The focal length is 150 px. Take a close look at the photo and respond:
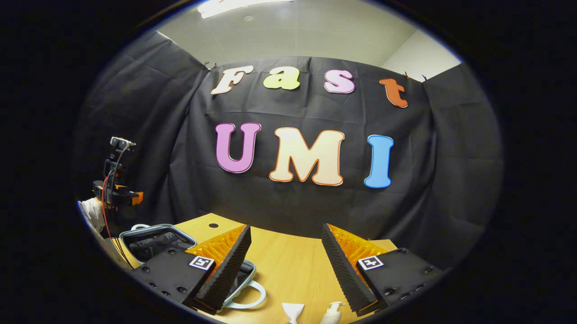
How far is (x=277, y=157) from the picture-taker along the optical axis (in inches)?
30.39

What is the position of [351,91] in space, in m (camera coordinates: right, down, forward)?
(0.400, -0.540, 0.750)

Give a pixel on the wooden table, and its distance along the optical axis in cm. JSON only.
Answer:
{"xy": [288, 265], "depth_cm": 48.3}

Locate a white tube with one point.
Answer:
(292, 312)

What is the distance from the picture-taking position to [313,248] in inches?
25.18

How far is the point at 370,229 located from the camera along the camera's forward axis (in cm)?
65.6

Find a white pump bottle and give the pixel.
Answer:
[332,312]

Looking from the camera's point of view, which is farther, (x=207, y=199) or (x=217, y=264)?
(x=207, y=199)

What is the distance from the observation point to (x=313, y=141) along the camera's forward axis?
2.481 ft

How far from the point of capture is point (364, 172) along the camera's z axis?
2.271 ft

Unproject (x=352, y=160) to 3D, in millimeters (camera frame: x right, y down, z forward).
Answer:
(337, -32, 711)

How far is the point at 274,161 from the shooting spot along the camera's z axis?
77.3 cm

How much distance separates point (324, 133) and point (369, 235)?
2.363 feet

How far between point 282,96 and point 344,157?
0.563 m

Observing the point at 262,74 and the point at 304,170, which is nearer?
the point at 304,170

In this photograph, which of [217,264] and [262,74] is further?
[262,74]

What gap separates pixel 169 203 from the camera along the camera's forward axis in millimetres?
843

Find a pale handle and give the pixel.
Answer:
[253, 297]

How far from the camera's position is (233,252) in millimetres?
89

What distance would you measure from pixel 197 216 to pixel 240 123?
2.722 feet

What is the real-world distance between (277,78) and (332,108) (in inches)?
17.89

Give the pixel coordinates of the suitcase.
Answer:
[153, 237]
